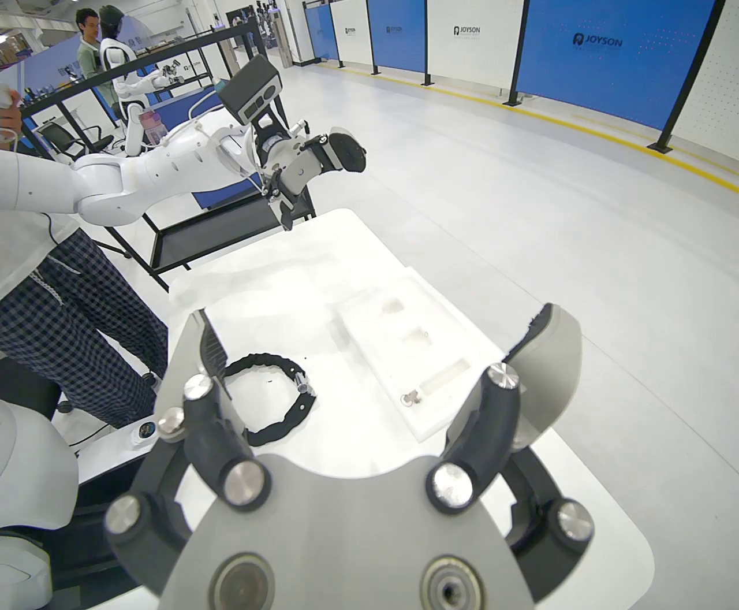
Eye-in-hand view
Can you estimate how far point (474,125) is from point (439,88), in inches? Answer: ~45.7 inches
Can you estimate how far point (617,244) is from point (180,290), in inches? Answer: ~79.6 inches
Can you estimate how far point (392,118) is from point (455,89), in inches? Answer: ~38.0 inches
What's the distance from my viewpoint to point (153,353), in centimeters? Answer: 97.4 centimeters.
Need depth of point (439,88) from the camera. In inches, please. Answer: Looks like 128.0 inches.
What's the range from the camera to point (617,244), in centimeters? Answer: Depth: 139.4 centimeters.
